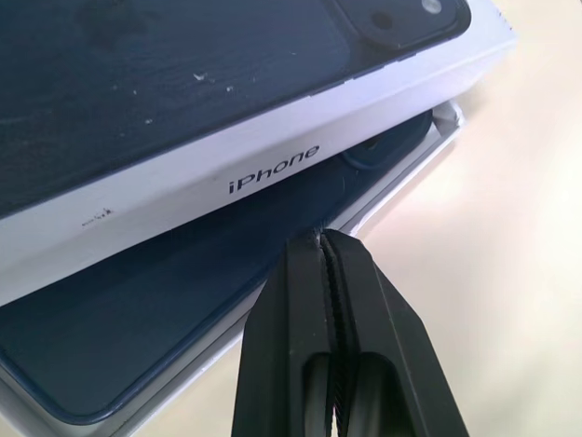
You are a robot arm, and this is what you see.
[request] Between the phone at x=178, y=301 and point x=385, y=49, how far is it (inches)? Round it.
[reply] About 4 inches
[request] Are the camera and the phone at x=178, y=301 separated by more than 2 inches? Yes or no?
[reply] Yes
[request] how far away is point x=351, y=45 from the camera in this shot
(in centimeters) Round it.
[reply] About 10 centimeters
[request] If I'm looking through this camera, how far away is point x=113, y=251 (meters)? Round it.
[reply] About 0.09 meters
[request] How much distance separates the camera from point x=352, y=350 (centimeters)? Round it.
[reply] About 6 centimeters
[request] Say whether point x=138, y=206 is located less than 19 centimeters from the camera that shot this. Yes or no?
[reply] Yes
